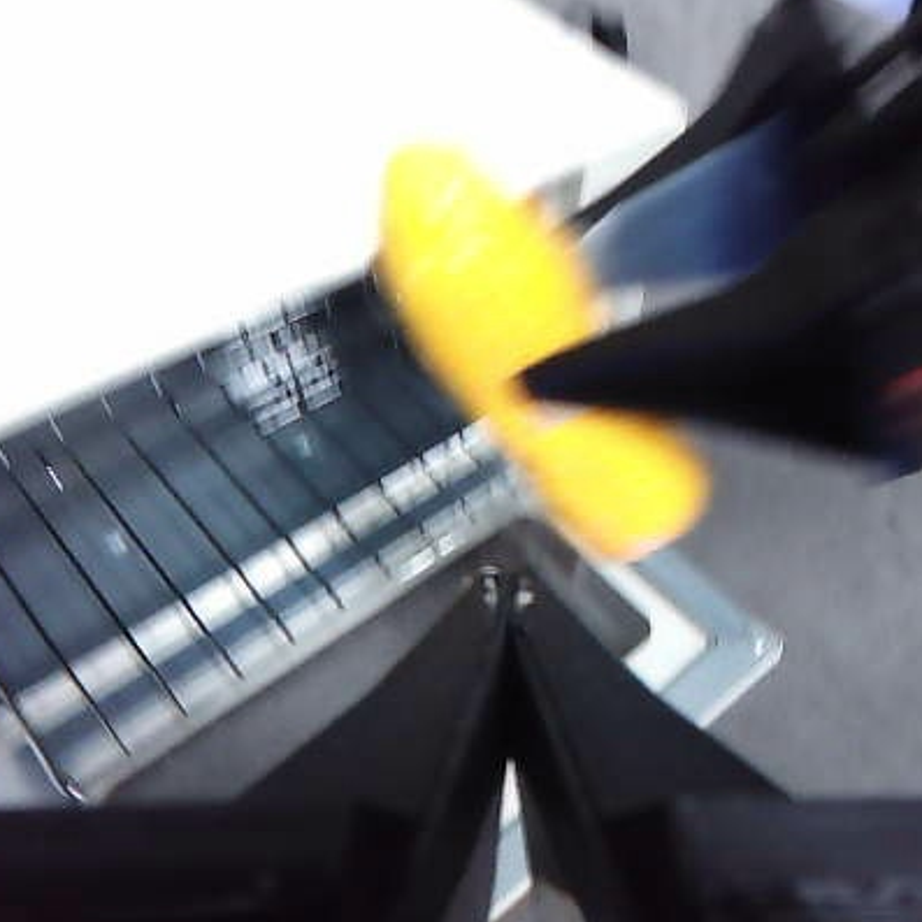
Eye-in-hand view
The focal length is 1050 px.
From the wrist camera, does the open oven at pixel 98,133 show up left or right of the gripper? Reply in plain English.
To line up with the open oven at pixel 98,133, the gripper must shift left.
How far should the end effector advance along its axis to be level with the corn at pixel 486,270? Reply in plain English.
Measured along the approach axis, the fingertips are short of the corn at pixel 486,270 by 12.1 centimetres.
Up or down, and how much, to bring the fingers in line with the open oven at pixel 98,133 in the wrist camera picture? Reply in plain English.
Measured in the wrist cam image, the open oven at pixel 98,133's vertical distance from the end effector's aim line is 2.1 centimetres up.
